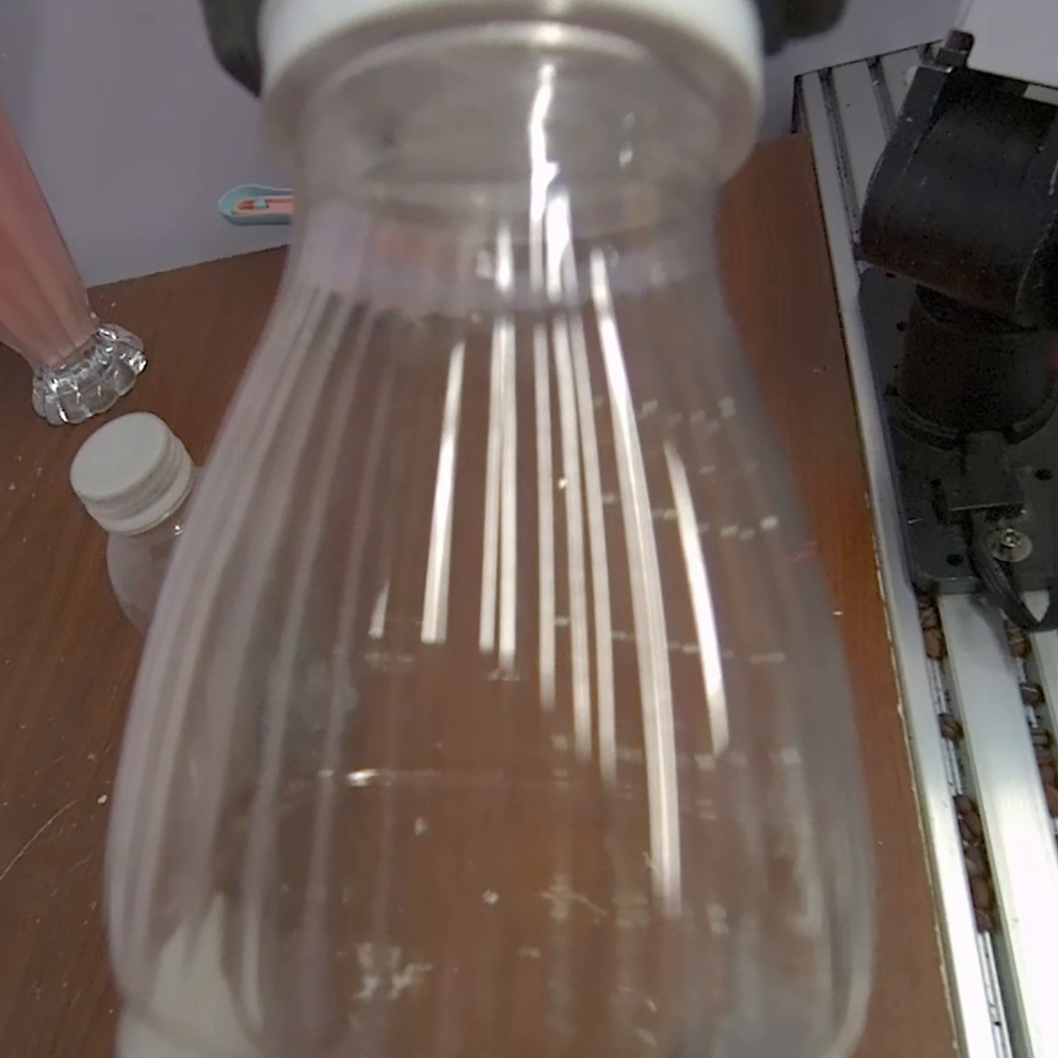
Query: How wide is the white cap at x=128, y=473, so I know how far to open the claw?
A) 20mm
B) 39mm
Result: B) 39mm
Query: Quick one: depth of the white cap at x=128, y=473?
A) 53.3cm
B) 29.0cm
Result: B) 29.0cm
